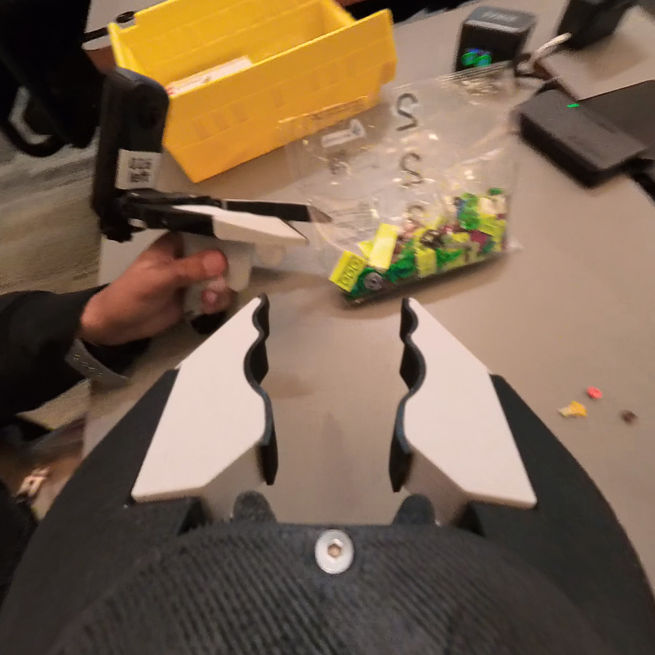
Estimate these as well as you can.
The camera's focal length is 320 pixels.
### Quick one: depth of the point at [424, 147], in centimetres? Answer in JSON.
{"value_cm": 23.1}

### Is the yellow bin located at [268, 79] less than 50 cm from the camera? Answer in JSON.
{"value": true}

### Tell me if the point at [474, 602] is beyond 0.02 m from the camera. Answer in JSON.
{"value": true}

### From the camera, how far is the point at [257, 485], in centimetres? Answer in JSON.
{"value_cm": 7.5}

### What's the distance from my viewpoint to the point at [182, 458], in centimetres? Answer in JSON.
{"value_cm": 6.8}

